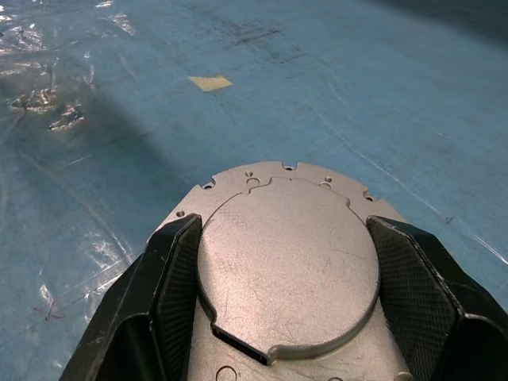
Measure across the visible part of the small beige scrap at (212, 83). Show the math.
True span: about 2.7 cm
Edge pixels: (196, 84), (230, 82)
Span in pixels = sqrt((230 - 196)^2 + (84 - 82)^2) = 34 px
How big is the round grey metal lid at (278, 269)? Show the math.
True span: about 5.2 cm
Edge pixels: (201, 282), (375, 253)
Span in pixels = sqrt((375 - 201)^2 + (282 - 253)^2) = 176 px
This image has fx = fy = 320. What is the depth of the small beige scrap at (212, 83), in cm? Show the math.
Distance = focal length * true span / span in pixels = 320 * 2.7 / 34 = 25.4 cm
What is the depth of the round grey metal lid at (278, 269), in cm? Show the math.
Distance = focal length * true span / span in pixels = 320 * 5.2 / 176 = 9.5 cm
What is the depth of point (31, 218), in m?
0.151
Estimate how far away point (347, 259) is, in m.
0.093
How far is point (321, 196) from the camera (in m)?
0.109
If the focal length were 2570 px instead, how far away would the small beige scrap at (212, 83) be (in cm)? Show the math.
Distance = focal length * true span / span in pixels = 2570 * 2.7 / 34 = 204.1 cm
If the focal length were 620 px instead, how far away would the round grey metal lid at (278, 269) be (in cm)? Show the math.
Distance = focal length * true span / span in pixels = 620 * 5.2 / 176 = 18.3 cm
